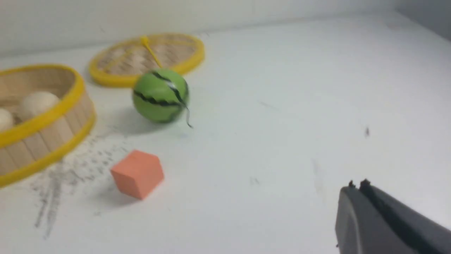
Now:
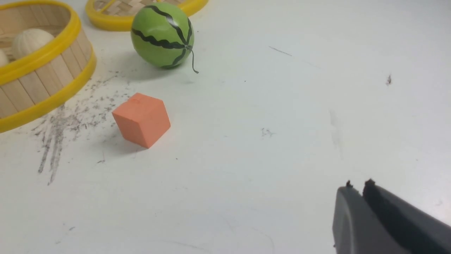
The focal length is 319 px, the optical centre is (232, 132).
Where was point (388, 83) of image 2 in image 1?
[366, 135]
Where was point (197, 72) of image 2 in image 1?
[191, 127]
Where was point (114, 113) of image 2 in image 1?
[112, 169]
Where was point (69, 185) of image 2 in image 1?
[65, 239]
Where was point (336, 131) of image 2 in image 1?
[321, 181]
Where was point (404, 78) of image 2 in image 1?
[382, 130]
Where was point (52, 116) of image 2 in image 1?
[51, 171]
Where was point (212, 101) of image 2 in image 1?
[204, 154]
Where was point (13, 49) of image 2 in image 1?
[20, 110]
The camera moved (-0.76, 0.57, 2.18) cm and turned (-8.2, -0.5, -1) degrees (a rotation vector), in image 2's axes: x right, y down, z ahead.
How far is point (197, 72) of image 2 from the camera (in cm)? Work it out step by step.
Same point in image 1: (191, 127)
Lens distortion: small
Without the rotation = (191, 127) rotated by (8.2, 0.5, 1) degrees = (194, 80)
Disparity in y = 80 - 72 = 8 px, too small to triangulate
Depth ≈ 40.1 cm
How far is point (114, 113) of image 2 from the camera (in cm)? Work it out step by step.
Same point in image 1: (112, 169)
Lens distortion: small
Without the rotation = (112, 169) rotated by (8.2, 0.5, 1) degrees = (116, 121)
Disparity in y = 121 - 113 = 8 px, too small to triangulate
Depth ≈ 30.1 cm
